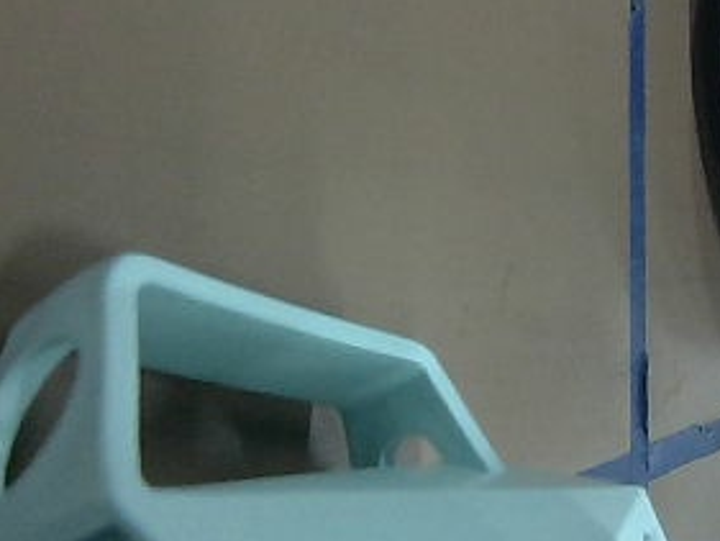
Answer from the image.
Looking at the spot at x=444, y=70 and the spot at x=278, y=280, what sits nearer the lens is the spot at x=278, y=280.
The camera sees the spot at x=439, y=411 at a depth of 7.7 inches.
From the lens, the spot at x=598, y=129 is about 11.6 inches away.
